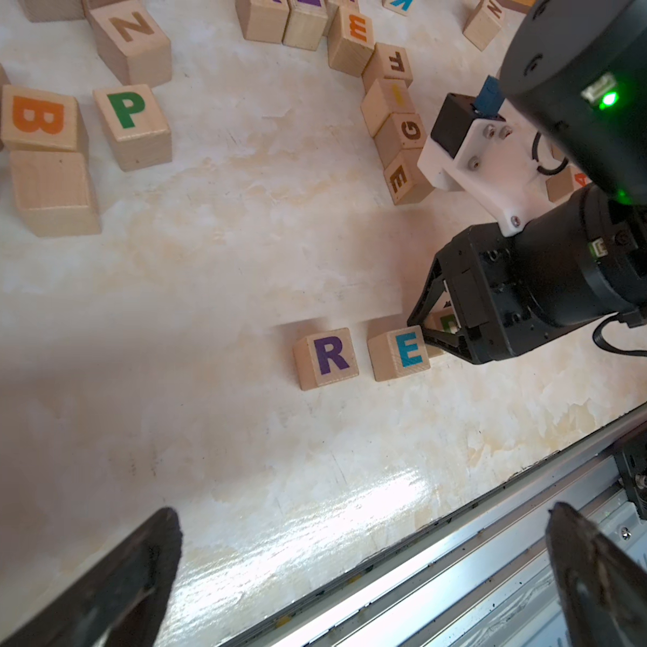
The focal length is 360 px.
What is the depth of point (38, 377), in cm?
18.0
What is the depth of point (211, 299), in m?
0.224
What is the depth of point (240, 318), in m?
0.229
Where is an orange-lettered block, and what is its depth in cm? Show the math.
Location: (42, 124)
Edge pixels: (42, 150), (46, 91)
Apparent span = √((46 − 42)² + (150 − 91)²) = 59 px
True span ≈ 3.0 cm
Depth = focal length × true span ÷ apparent span = 360 × 3.0 ÷ 59 = 18.3 cm
